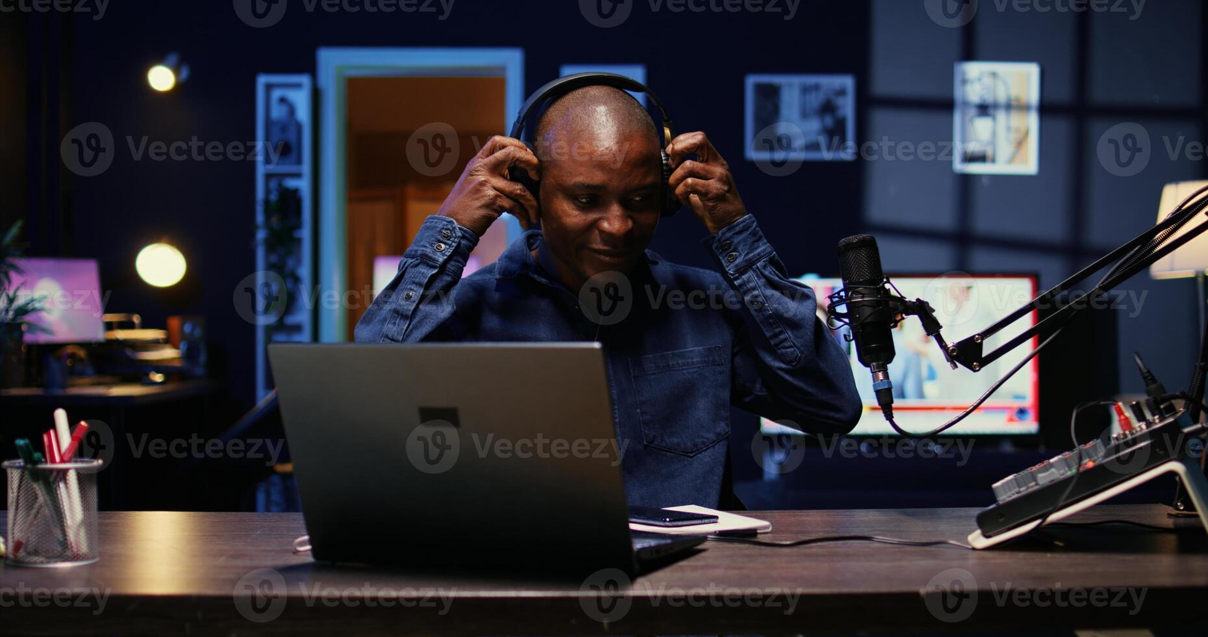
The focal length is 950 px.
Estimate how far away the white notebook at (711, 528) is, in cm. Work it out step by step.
Edges: (629, 522), (770, 522)
Actual size across the line of sight ~ 16.7 cm
Size in pixels = 770 - 629 = 141 px
Distance from the camera = focal length * actual size / size in pixels = 950 * 16.7 / 141 = 112.5 cm
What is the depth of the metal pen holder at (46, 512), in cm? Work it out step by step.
Edges: (51, 464), (51, 566)
Actual size across the line of sight ~ 10.8 cm
Size in pixels = 566 - 464 = 102 px
Distance from the camera = focal length * actual size / size in pixels = 950 * 10.8 / 102 = 100.6 cm
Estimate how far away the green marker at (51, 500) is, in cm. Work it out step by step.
Edges: (18, 438), (68, 548)
Actual size across the line of sight ~ 12.8 cm
Size in pixels = sqrt((68 - 18)**2 + (548 - 438)**2) = 121 px
Distance from the camera = focal length * actual size / size in pixels = 950 * 12.8 / 121 = 100.5 cm
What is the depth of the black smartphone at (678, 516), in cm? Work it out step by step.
Edges: (628, 514), (716, 522)
Actual size across the line of sight ~ 10.8 cm
Size in pixels = sqrt((716 - 628)**2 + (522 - 514)**2) = 88 px
Distance from the camera = focal length * actual size / size in pixels = 950 * 10.8 / 88 = 116.6 cm
